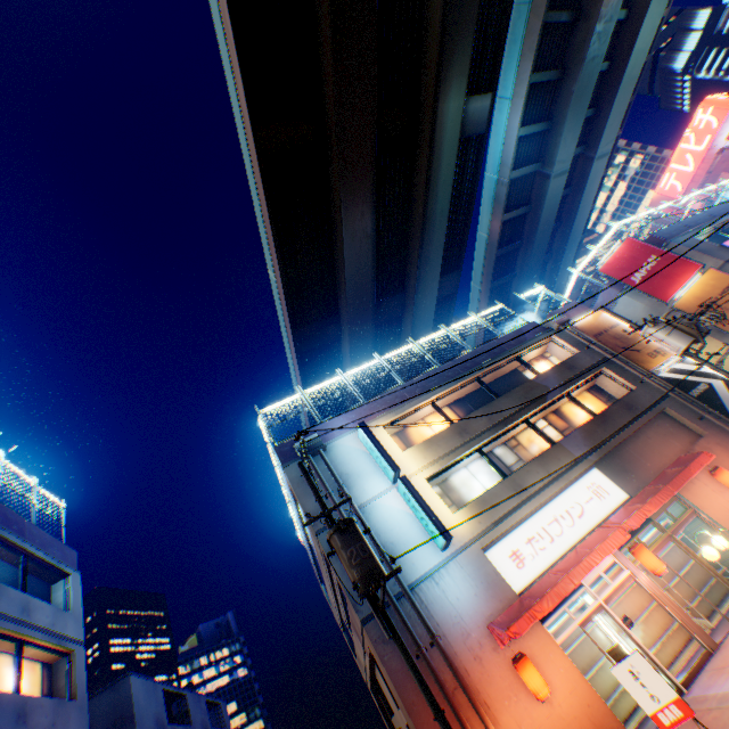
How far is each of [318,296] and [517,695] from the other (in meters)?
24.6

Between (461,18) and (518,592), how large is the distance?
27568 mm

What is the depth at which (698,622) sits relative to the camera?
11.7 metres

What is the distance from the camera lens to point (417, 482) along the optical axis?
13.8m

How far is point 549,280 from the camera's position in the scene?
41625 mm

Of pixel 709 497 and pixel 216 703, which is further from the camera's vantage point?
pixel 216 703

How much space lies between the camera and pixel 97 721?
16.5 meters

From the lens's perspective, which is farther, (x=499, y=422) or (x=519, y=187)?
(x=519, y=187)

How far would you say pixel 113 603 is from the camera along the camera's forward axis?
66188 millimetres

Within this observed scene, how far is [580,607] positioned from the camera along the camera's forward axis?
1241cm

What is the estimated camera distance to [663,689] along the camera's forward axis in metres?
7.61

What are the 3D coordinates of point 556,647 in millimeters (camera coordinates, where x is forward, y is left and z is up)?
(10148, -5344, -7881)

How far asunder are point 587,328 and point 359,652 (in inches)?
780

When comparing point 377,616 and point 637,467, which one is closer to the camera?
point 377,616

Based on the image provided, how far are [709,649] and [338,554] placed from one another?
10.9 meters

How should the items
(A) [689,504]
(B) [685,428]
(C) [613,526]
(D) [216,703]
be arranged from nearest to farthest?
(C) [613,526] → (A) [689,504] → (B) [685,428] → (D) [216,703]

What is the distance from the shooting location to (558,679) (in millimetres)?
9672

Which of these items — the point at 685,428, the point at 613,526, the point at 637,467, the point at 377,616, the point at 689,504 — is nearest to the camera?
the point at 377,616

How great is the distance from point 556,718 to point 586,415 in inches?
463

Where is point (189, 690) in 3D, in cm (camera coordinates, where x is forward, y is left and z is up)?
(2339, 1122, -2094)

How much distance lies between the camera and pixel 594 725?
9.05 m

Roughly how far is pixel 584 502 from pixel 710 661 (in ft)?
15.6

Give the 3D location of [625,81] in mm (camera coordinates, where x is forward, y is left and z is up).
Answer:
(28109, -20160, 21829)
